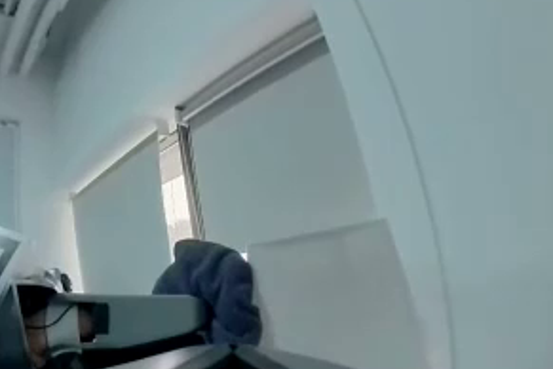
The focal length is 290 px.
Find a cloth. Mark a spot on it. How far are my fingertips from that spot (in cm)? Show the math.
Where the fingertips would meet: at (225, 344), depth: about 10.7 cm
Cloth: at (211, 282), depth: about 20.4 cm
Forward = object depth - fingertip depth = 20.4 - 10.7 = 9.7 cm
Right of the fingertips: about -1.6 cm
Down from the fingertips: about 0.0 cm
Distance = sqrt(forward^2 + right^2 + down^2) = sqrt(9.7^2 + (-1.6)^2 + 0.0^2) = 9.8 cm
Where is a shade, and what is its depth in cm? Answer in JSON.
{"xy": [286, 151], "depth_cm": 87.6}
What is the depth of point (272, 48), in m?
0.869
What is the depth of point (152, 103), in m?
1.120
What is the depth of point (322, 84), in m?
0.789
